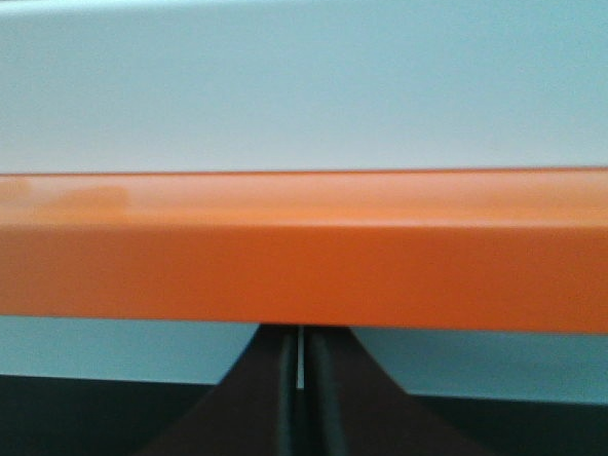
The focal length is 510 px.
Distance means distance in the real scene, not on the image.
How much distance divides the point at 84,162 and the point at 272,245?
0.161ft

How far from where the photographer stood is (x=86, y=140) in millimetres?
104

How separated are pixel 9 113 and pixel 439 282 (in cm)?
9.1

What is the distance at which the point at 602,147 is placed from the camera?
0.09 meters

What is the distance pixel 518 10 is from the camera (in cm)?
8.3

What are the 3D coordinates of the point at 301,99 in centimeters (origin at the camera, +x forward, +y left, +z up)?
(9.4, 0.0, 2.4)

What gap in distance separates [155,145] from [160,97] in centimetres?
1.1

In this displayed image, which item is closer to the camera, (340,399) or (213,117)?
(340,399)

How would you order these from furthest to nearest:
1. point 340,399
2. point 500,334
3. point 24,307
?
point 500,334
point 24,307
point 340,399

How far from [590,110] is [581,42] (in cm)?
1.3

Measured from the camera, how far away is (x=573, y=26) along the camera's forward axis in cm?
8.3

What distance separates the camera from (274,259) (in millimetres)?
87

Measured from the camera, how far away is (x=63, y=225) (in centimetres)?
9.1

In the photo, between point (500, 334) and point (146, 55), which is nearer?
point (146, 55)

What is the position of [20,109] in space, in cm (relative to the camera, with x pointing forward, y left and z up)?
(10.3, 5.8, 2.4)

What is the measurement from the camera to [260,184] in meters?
0.10

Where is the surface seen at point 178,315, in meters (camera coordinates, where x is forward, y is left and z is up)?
(0.093, 0.023, -0.016)

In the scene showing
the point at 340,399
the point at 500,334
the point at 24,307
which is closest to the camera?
the point at 340,399

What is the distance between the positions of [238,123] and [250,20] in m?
0.02

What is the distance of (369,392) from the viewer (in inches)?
3.02

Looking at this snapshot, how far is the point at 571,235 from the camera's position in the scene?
0.261 feet

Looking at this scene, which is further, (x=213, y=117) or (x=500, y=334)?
(x=500, y=334)
